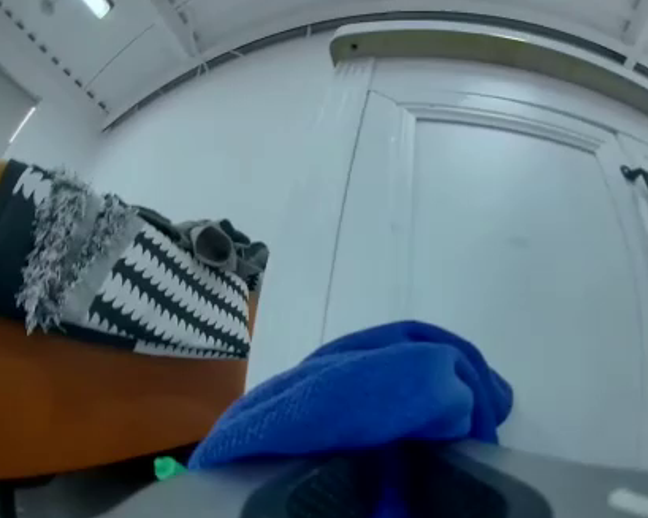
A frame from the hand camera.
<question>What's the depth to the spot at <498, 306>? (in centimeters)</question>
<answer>11.9 centimeters</answer>
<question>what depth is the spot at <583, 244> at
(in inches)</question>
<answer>4.5 inches</answer>
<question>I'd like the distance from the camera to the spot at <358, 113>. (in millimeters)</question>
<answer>223 millimeters</answer>
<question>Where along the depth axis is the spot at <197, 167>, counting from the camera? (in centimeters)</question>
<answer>122.8 centimeters</answer>
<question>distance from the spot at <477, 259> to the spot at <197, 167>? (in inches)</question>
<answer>55.7 inches</answer>
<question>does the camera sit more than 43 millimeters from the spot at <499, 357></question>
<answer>yes</answer>
